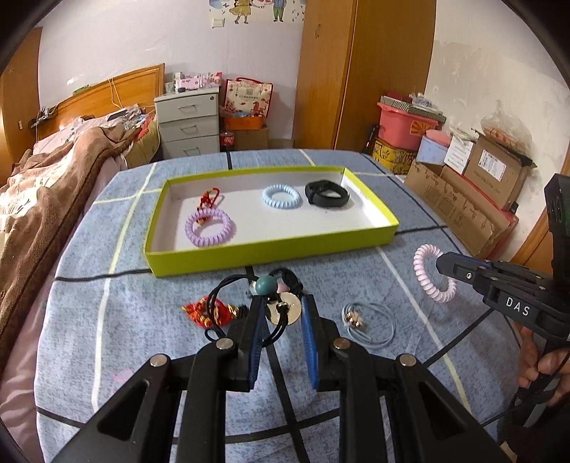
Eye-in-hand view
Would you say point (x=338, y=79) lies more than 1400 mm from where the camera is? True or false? false
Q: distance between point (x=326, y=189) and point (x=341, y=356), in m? Somewhere around 0.288 m.
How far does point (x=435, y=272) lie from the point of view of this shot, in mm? It's about 226 mm away.
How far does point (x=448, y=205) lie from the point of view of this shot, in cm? I'd say 56.2 cm.
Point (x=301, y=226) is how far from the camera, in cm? I'd estimate 26.1 cm.
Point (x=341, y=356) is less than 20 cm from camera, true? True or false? true
